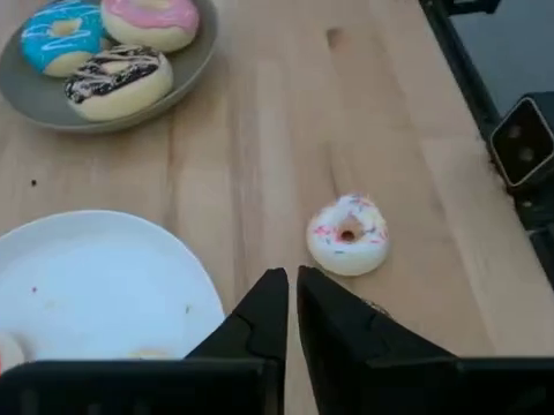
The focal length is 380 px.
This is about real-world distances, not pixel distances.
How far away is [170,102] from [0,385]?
27.8 centimetres

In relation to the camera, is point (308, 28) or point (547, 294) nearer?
point (547, 294)

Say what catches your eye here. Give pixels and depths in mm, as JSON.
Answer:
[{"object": "whitish-pink donut", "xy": [347, 234], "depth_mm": 237}]

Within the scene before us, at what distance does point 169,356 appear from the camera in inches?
8.17

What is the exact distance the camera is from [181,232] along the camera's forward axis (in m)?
0.258

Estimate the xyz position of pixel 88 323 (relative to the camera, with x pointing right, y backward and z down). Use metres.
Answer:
(-0.116, -0.221, 0.071)

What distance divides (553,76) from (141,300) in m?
0.368

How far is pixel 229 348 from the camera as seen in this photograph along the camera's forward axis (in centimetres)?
6.0

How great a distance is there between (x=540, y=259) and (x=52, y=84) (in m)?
0.403

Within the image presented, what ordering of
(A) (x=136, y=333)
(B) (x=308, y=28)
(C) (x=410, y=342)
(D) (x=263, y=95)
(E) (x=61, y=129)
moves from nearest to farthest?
1. (C) (x=410, y=342)
2. (A) (x=136, y=333)
3. (E) (x=61, y=129)
4. (D) (x=263, y=95)
5. (B) (x=308, y=28)

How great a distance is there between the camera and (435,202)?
266 millimetres

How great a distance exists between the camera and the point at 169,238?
234mm

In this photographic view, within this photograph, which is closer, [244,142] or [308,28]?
[244,142]

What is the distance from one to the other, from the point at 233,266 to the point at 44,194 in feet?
0.532

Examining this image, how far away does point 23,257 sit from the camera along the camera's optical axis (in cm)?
23.9

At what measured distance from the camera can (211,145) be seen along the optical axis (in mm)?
297

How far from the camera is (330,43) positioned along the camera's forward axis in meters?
0.358

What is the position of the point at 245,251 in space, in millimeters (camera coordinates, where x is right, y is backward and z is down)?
(-22, -249, 30)
